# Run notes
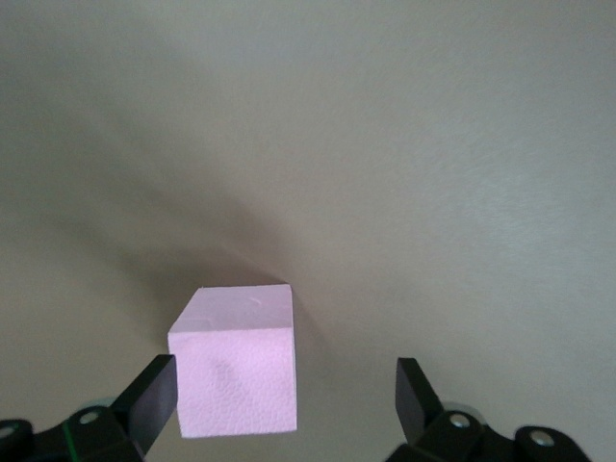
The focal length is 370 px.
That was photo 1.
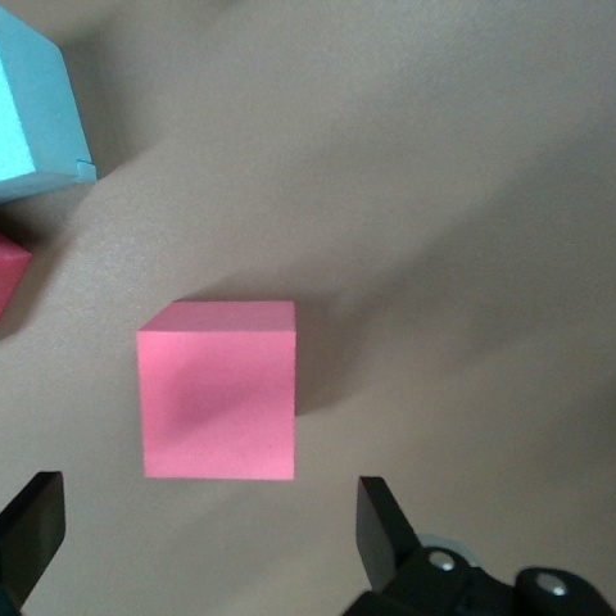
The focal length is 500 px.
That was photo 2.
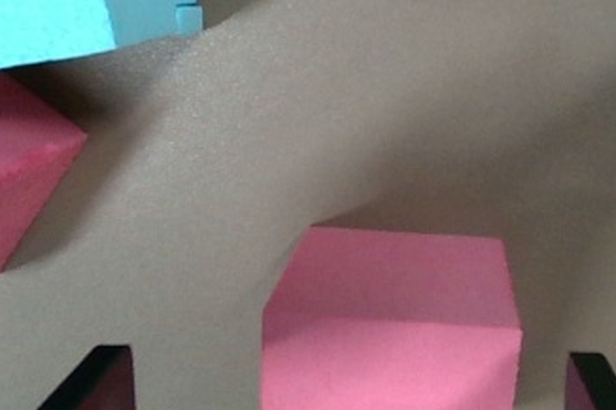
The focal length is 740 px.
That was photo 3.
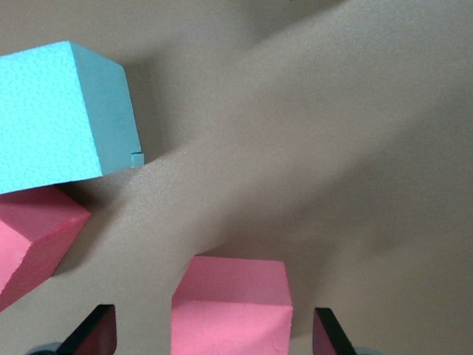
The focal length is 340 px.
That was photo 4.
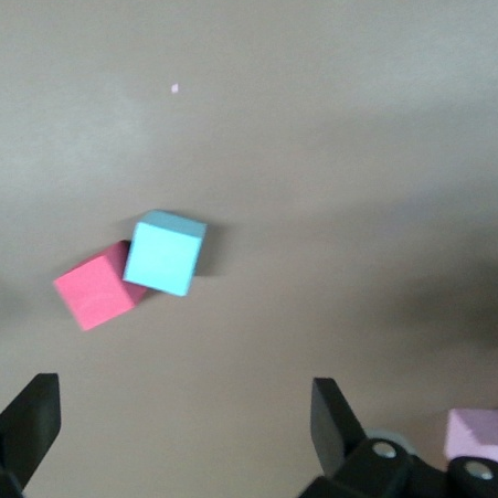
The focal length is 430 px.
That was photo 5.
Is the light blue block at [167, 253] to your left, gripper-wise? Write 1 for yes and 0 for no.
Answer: 1
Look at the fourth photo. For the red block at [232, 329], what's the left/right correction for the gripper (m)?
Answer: Right 0.008 m
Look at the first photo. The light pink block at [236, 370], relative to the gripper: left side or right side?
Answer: Left
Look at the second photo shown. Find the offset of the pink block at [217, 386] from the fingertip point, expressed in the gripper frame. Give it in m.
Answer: Right 0.001 m, then up 0.032 m, then forward 0.027 m
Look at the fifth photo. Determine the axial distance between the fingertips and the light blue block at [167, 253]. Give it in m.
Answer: 0.235 m
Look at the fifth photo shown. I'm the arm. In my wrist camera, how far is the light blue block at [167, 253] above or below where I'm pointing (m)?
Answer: Up 0.027 m
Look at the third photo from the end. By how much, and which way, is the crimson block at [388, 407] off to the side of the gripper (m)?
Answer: Right 0.008 m
